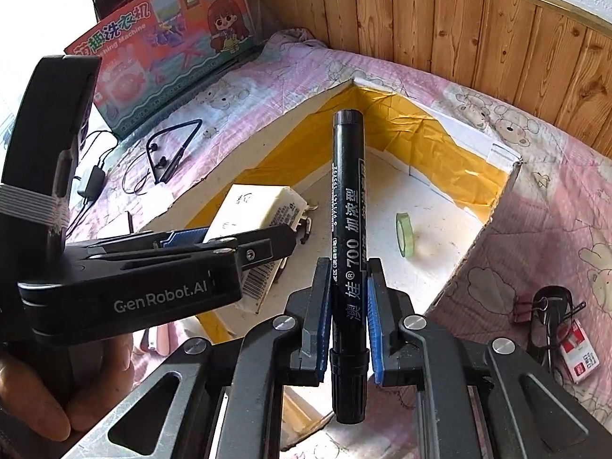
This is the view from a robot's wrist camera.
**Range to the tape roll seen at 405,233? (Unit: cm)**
It's roughly 28.6 centimetres from the lens.

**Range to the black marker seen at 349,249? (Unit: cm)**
It's roughly 11.0 centimetres from the lens.

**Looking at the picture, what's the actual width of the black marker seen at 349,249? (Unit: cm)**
1.4 centimetres wide.

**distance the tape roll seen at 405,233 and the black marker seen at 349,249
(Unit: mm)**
Roughly 187 millimetres.

